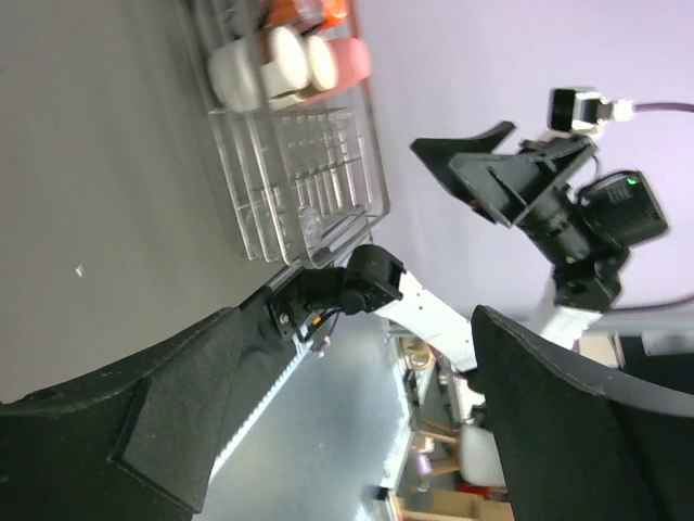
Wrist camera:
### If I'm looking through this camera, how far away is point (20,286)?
approx. 29.8 centimeters

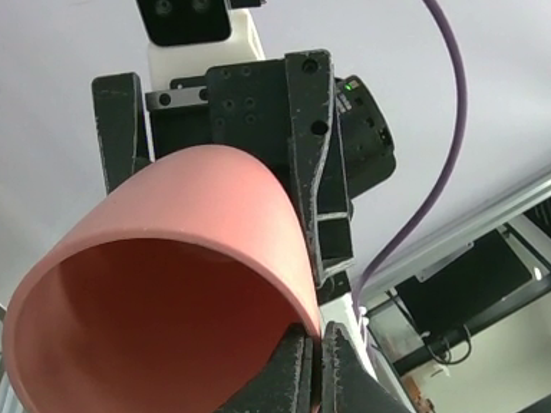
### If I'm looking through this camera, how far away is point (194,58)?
approx. 29.8 centimeters

